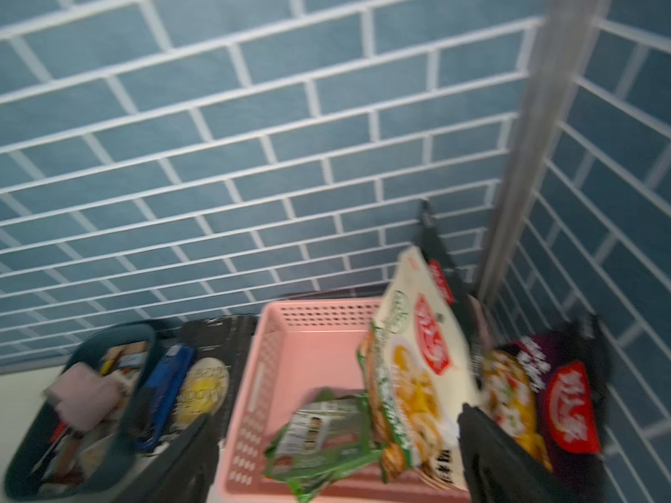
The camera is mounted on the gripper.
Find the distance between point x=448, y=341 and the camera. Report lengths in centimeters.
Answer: 25.9 centimeters.
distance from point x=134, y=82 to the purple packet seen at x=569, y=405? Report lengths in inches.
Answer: 20.2 inches.
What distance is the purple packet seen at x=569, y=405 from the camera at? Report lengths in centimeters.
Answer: 26.1 centimeters.
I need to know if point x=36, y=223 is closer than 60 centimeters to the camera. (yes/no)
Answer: Yes.
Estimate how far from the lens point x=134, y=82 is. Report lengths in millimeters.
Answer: 288 millimeters.
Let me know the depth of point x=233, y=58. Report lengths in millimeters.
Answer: 275 millimeters.
